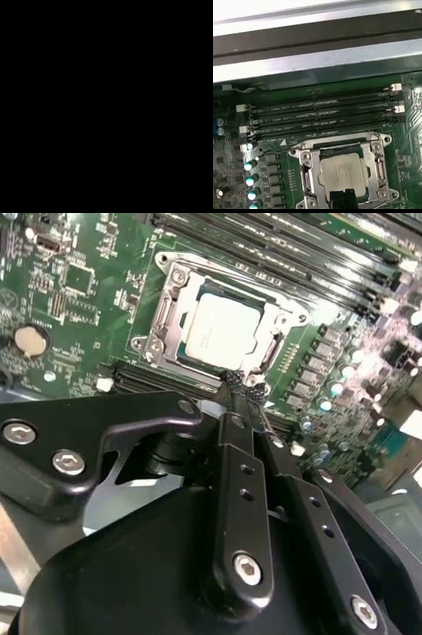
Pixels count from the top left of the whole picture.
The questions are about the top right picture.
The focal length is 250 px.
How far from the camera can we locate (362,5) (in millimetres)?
272

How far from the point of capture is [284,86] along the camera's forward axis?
0.249 metres

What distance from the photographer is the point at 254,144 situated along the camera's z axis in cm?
25.0

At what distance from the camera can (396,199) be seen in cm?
24.3

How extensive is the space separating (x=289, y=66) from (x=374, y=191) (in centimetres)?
18.2

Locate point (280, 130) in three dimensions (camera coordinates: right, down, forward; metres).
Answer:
(-0.036, 0.026, 0.249)

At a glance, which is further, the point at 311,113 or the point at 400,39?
the point at 311,113

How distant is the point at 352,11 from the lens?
10.75 inches

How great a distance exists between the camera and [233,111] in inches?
9.96

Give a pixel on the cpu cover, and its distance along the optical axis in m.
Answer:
(342, 148), 0.243 m

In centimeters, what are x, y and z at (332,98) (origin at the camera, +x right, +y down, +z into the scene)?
(1.5, -0.6, 24.6)

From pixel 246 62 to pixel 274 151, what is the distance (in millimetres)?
162

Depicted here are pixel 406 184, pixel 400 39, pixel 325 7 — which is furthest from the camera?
pixel 325 7

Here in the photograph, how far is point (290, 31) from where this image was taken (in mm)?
99

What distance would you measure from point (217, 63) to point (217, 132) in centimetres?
16.0

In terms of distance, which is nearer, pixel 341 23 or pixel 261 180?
pixel 341 23

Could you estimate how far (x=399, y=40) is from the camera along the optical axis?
0.098 meters

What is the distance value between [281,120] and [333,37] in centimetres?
16.2
